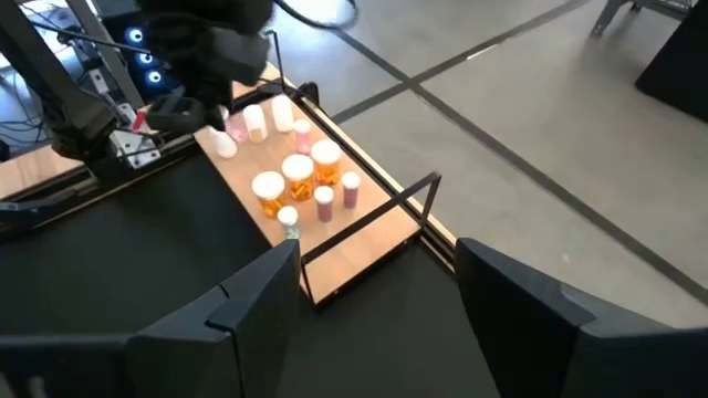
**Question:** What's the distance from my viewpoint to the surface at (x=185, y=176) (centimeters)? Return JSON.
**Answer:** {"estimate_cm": 69.4}

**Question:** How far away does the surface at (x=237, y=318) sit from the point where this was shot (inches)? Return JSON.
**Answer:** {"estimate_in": 2.4}

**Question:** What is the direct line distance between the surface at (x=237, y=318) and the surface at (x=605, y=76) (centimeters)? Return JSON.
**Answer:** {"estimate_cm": 289.4}

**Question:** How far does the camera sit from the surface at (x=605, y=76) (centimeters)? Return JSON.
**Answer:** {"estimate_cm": 229.6}

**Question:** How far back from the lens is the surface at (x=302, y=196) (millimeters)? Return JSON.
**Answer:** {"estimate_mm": 570}

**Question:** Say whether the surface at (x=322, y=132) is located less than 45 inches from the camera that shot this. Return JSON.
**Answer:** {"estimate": true}

